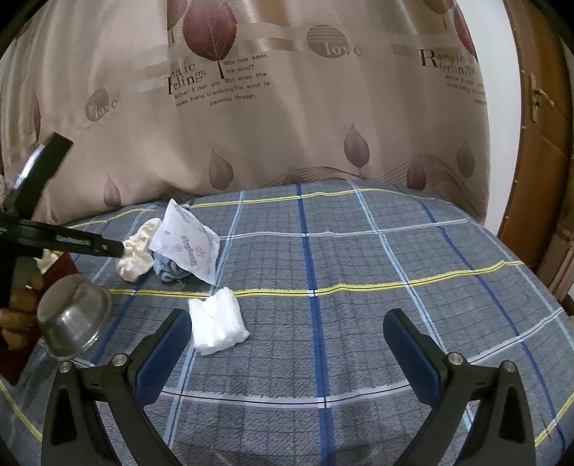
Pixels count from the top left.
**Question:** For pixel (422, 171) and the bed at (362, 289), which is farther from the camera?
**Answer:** Measured from the camera, the farther of pixel (422, 171) and the bed at (362, 289) is pixel (422, 171).

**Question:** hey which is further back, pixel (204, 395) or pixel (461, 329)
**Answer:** Measured from the camera, the farther of pixel (204, 395) and pixel (461, 329) is pixel (461, 329).

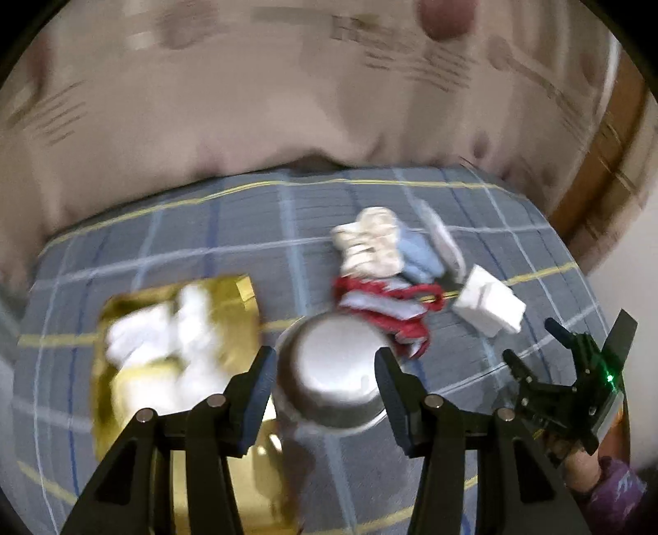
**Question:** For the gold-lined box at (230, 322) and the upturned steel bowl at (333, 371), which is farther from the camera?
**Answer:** Measured from the camera, the farther of the gold-lined box at (230, 322) and the upturned steel bowl at (333, 371) is the gold-lined box.

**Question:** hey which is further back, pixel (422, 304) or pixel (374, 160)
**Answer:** Measured from the camera, the farther of pixel (422, 304) and pixel (374, 160) is pixel (374, 160).

